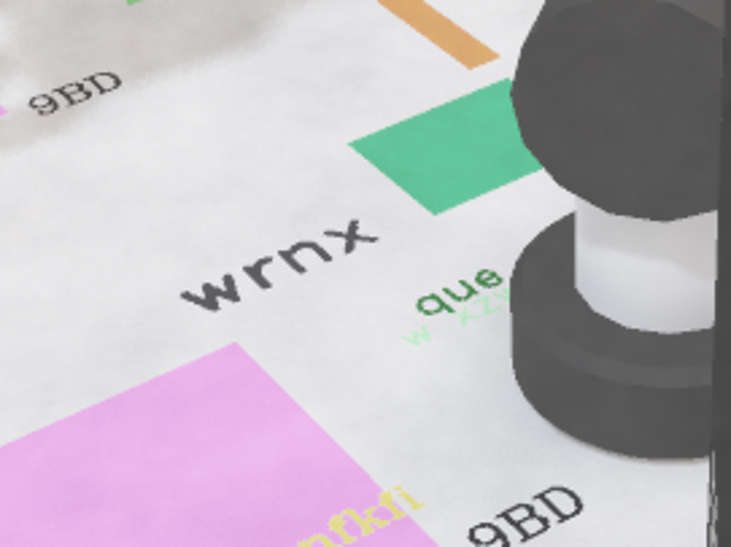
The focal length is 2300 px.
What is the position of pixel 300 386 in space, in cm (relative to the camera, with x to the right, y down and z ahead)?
(-2.0, 3.5, 71.2)

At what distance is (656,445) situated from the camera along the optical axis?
0.67m

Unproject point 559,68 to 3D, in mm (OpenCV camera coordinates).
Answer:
(52, -54, 609)

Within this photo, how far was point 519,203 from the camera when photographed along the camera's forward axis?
782mm

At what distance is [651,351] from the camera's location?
661mm

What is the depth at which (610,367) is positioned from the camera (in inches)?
25.94

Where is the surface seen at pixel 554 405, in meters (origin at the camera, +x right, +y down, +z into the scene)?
(0.056, 0.039, 0.680)

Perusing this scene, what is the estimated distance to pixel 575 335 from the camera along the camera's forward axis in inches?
26.33

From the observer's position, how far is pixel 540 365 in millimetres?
677

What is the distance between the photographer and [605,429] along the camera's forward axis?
0.67 meters

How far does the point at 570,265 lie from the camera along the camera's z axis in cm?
69.5

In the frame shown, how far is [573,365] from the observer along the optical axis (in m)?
0.66
